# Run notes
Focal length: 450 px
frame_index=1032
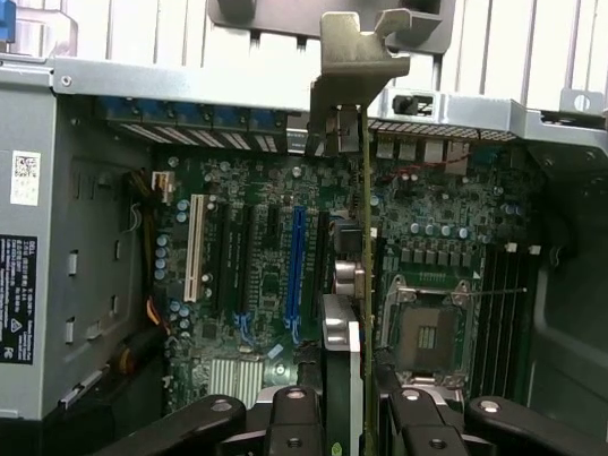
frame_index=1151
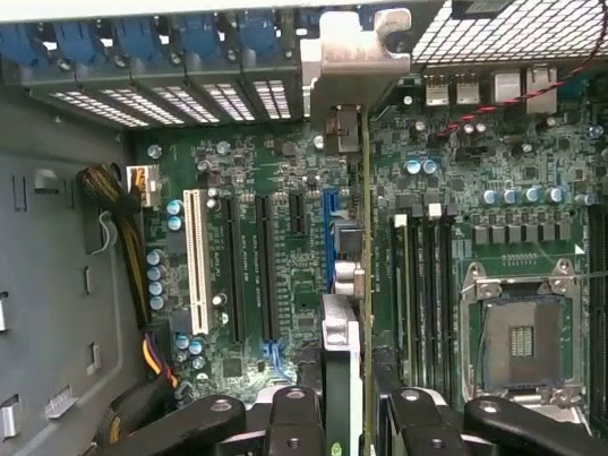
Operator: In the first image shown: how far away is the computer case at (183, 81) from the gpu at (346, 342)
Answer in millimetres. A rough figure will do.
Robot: 150
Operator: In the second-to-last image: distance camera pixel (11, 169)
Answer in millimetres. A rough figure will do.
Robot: 218
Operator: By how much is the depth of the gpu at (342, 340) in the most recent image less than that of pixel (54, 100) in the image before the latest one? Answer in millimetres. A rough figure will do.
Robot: 83
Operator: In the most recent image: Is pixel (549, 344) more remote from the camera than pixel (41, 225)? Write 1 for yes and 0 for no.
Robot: 1
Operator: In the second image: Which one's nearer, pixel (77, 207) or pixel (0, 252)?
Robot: pixel (0, 252)
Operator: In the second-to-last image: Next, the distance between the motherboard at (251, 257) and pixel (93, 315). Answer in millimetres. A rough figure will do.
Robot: 128
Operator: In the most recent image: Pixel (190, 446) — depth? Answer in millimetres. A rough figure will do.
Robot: 89
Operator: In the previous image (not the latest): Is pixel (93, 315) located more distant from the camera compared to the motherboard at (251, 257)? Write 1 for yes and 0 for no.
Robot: 0
